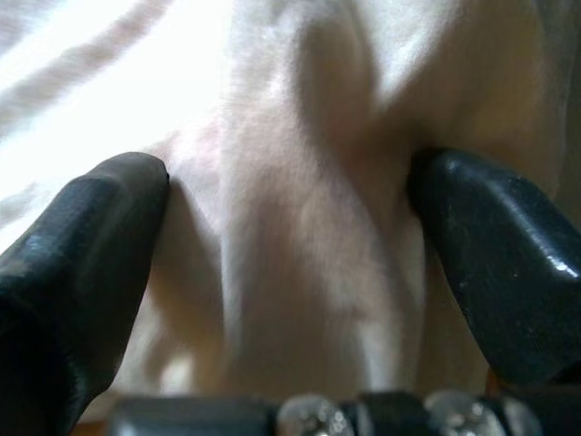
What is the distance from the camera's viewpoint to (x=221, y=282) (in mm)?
84

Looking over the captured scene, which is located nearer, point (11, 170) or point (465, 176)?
point (465, 176)

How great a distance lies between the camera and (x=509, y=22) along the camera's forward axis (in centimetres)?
8.2

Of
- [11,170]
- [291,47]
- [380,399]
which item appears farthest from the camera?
[11,170]

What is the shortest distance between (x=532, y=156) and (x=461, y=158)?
3.0 cm

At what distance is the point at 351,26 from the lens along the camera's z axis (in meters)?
0.080

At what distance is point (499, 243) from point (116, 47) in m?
0.106

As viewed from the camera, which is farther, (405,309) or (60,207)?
(405,309)

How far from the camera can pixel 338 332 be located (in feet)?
0.265

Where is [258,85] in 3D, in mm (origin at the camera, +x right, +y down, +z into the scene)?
(-7, -27, 74)

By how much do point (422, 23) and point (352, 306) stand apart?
6.2 centimetres

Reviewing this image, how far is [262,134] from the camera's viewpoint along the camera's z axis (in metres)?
0.074

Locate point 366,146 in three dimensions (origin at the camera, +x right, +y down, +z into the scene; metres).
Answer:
(0.017, -0.016, 0.083)

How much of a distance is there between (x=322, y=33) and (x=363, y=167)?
29 millimetres

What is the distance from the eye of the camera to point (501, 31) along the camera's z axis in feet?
0.270

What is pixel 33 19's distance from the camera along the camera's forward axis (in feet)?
0.358

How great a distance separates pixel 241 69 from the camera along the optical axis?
75 mm

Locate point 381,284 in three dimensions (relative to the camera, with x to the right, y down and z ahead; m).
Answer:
(0.019, 0.014, 0.079)

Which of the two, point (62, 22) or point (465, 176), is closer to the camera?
point (465, 176)

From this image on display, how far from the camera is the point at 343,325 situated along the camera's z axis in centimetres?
8.0

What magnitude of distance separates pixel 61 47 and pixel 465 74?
0.109m

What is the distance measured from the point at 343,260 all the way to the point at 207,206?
33mm

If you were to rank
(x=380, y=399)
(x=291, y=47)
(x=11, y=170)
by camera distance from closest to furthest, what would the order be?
(x=380, y=399) → (x=291, y=47) → (x=11, y=170)
